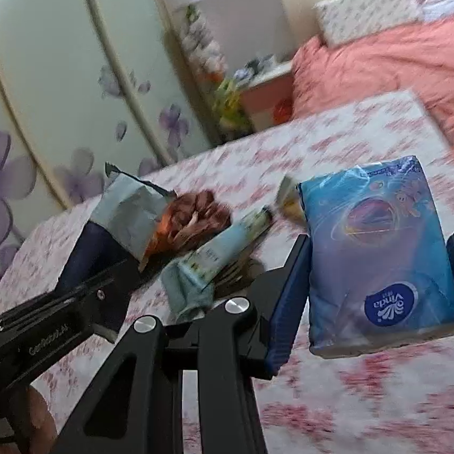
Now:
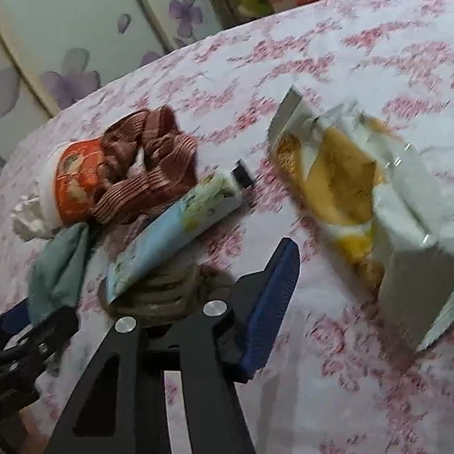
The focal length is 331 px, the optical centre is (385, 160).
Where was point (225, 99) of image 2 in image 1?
[240, 187]
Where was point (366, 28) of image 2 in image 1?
[322, 138]
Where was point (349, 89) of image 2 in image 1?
[313, 174]
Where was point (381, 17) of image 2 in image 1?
[331, 130]
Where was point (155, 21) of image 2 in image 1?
[148, 130]
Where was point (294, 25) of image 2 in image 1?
[278, 139]
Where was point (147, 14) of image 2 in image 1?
[140, 123]
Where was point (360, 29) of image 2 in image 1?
[319, 139]
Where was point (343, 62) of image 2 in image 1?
[309, 160]
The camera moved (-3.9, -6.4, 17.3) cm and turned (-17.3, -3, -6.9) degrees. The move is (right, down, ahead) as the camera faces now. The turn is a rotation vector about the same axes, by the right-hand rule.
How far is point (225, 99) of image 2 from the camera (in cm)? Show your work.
In image 1: (240, 187)
Lens distortion: too large to triangulate
Depth ≈ 25.1 cm
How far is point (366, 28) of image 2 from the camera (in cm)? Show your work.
In image 1: (322, 138)
Lens distortion: too large to triangulate
Depth ≈ 28.0 cm
